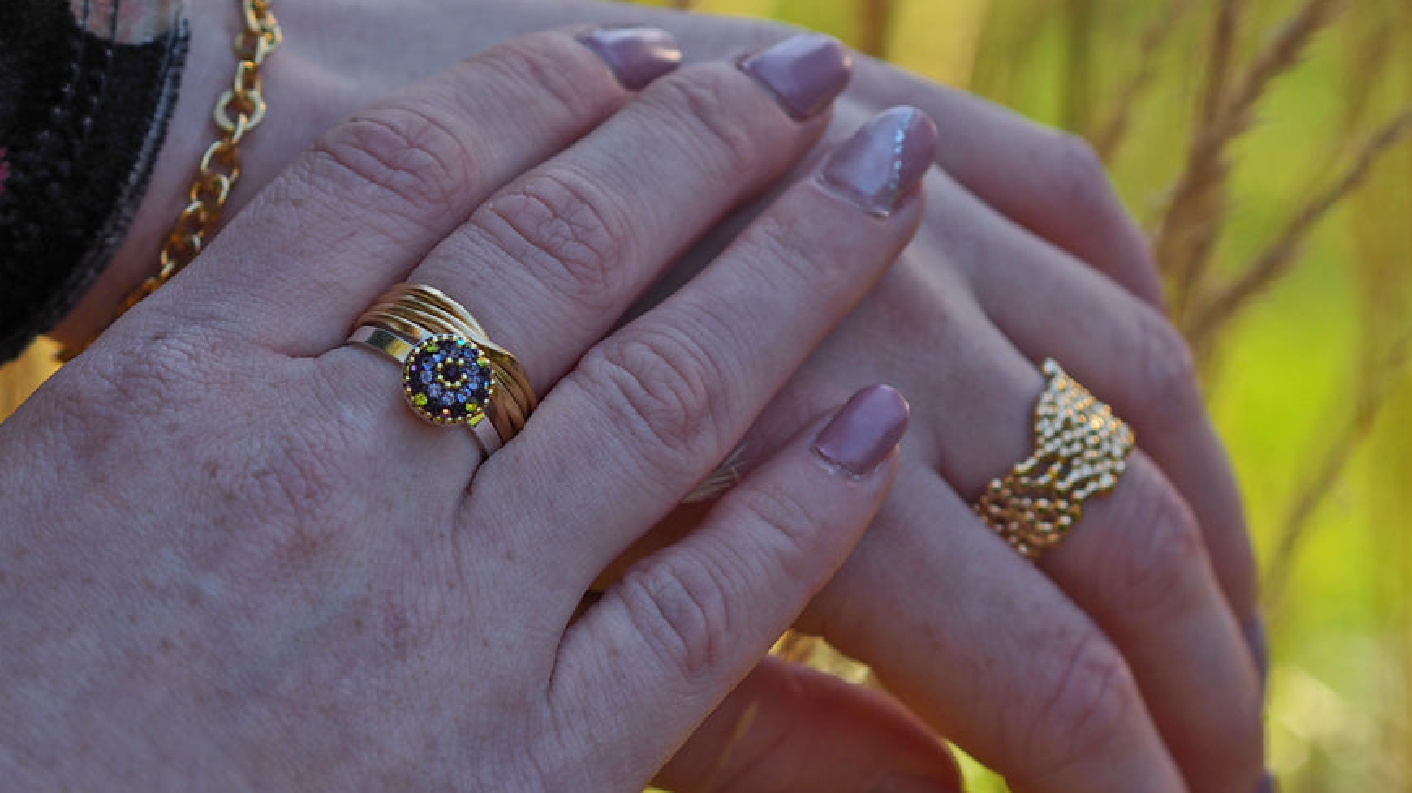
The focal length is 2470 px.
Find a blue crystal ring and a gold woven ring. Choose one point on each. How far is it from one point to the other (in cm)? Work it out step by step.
Blue crystal ring: pixel (448, 364), depth ≈ 26.4 cm
Gold woven ring: pixel (1057, 466), depth ≈ 29.9 cm
Difference across the image ≈ 7.2 cm
Depth difference = 29.9 - 26.4 = 3.5 cm
Distance = sqrt(difference across the image^2 + depth difference^2) = sqrt(7.2^2 + 3.5^2) = 8.0 cm
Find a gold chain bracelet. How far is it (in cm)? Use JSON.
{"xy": [228, 107], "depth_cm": 29.9}
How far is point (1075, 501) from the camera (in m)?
0.299
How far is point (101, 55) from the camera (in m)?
0.286
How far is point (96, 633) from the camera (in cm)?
24.2
